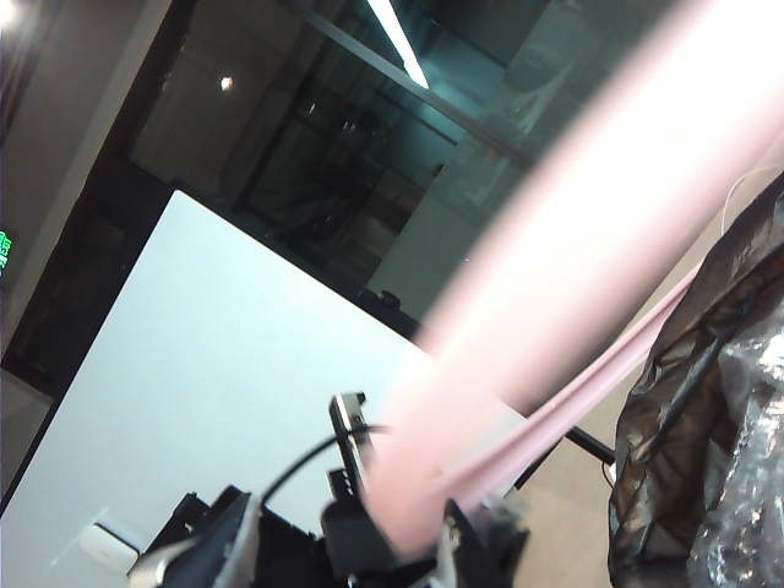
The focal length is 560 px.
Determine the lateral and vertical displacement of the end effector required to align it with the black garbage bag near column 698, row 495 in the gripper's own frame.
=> 4 inches to the right, then 3 inches down
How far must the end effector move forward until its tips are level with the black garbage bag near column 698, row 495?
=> 3 inches
